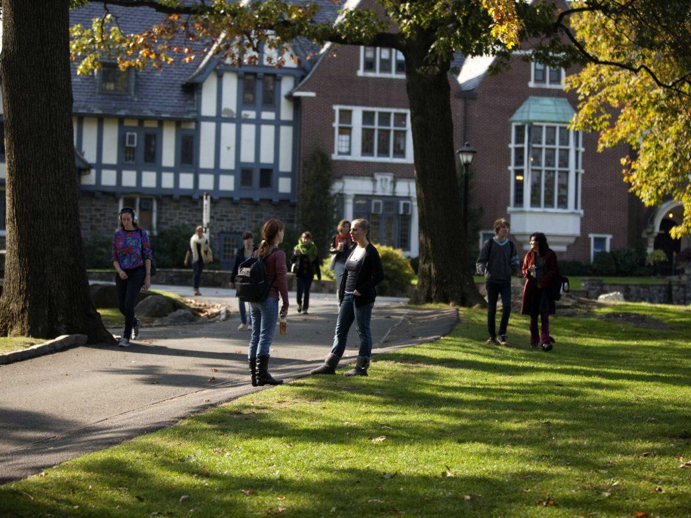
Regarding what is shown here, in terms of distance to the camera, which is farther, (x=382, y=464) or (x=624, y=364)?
(x=624, y=364)

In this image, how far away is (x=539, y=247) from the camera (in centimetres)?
1365

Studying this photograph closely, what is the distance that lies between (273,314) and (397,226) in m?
28.4

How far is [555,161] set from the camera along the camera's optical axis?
38053 mm

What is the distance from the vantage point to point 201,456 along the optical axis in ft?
21.2

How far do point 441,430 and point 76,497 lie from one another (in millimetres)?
3132

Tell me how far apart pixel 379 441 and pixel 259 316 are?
2998 millimetres

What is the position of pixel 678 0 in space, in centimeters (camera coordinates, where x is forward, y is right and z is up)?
(1650, 586, 454)

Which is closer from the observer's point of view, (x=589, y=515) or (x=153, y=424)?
(x=589, y=515)

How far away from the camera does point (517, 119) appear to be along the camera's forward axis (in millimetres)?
37754

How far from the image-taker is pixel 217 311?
20.6 m

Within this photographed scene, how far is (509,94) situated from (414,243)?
23.7 feet

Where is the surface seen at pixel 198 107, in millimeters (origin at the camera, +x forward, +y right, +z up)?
(37239, -5811, 5978)

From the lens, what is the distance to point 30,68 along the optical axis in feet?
41.1

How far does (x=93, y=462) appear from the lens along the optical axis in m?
6.19

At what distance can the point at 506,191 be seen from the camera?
1510 inches

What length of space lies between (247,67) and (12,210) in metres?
25.9

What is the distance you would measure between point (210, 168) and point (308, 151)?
13.1 feet

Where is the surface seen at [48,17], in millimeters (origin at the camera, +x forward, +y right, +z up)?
(12629, -3980, 3239)

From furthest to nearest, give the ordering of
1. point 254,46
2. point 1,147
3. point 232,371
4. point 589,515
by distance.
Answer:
point 1,147
point 254,46
point 232,371
point 589,515

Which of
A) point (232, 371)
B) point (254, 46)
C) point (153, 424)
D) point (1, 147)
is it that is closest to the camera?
point (153, 424)

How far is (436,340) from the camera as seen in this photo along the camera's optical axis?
13.9 metres

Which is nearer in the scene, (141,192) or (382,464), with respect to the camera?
(382,464)
